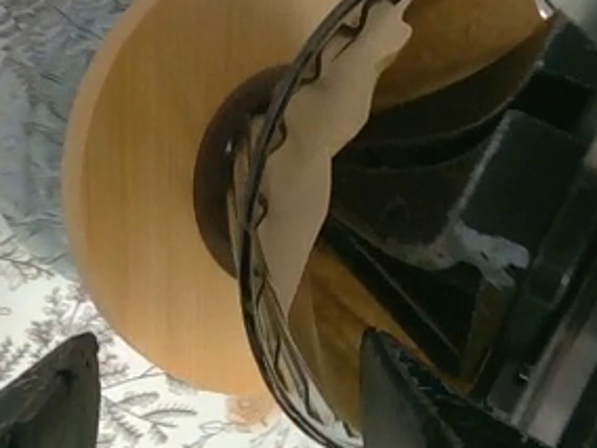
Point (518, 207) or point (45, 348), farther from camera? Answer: Point (45, 348).
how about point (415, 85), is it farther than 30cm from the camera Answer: No.
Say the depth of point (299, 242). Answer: About 13.9cm.
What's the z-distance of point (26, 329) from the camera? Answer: About 29.4cm.
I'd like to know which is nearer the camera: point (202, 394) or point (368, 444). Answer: Point (368, 444).
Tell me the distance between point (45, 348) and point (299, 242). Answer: About 19.3cm.
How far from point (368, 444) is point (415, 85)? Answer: About 7.7cm.
